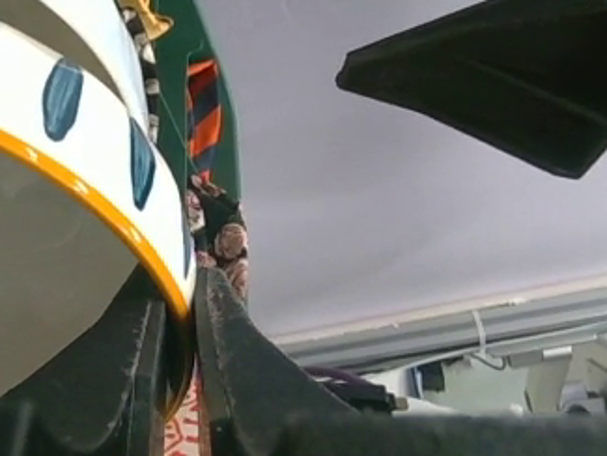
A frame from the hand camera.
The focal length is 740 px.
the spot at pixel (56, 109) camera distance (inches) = 4.3
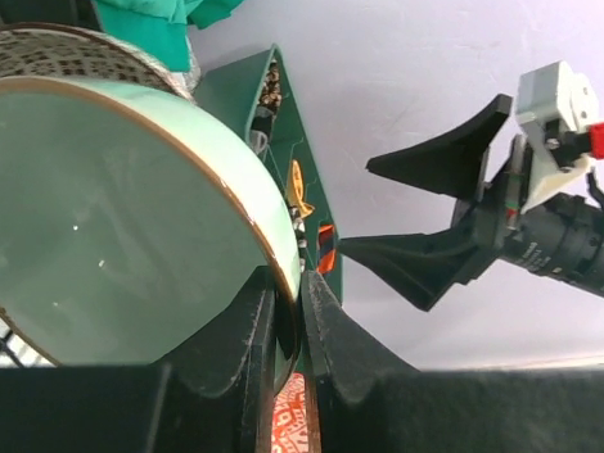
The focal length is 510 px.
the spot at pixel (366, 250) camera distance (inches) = 14.0
